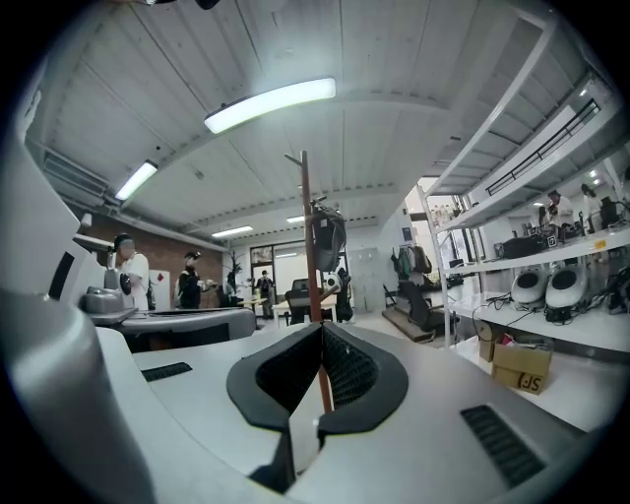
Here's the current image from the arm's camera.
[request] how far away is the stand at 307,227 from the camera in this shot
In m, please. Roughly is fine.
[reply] Maybe 0.54 metres.
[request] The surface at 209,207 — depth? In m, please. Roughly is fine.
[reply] Somewhere near 2.75 metres.
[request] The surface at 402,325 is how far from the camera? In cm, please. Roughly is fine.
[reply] Somewhere near 222 centimetres.
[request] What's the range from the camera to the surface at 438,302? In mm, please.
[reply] Roughly 3106 millimetres from the viewpoint.
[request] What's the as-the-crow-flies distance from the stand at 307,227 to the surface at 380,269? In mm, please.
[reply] ~3988 millimetres
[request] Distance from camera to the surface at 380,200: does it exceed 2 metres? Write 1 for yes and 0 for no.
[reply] 1
